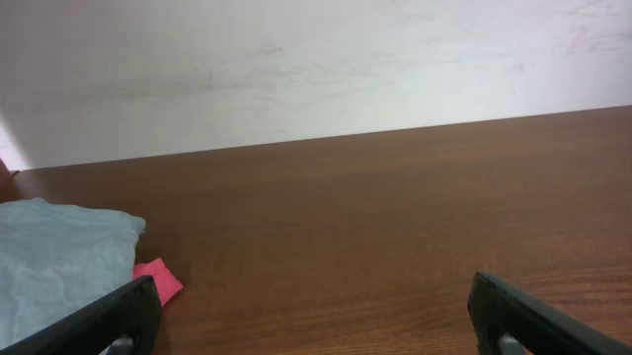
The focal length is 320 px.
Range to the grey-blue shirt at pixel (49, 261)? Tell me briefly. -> Depth: 26.8 centimetres.
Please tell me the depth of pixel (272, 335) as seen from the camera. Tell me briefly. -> It's 26.8 centimetres away.
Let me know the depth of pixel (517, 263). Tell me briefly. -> Roughly 31.2 centimetres from the viewpoint.
